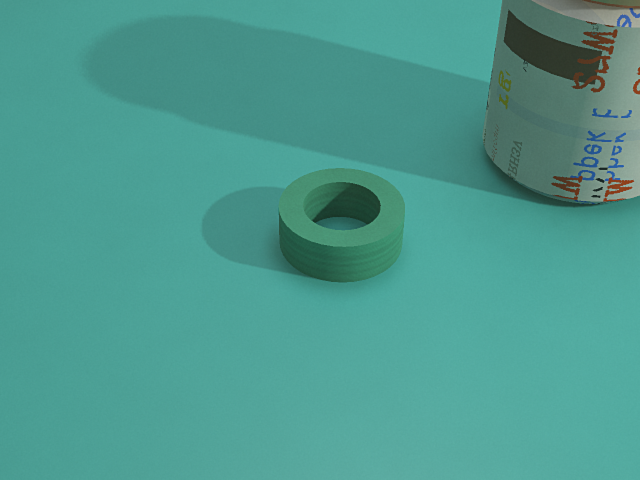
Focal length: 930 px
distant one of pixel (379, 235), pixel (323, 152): Pixel (323, 152).
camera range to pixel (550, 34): 36.8 cm.
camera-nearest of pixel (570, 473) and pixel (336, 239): Pixel (570, 473).
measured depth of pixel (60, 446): 31.2 cm.
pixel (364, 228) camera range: 37.1 cm.
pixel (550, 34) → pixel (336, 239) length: 11.8 cm.
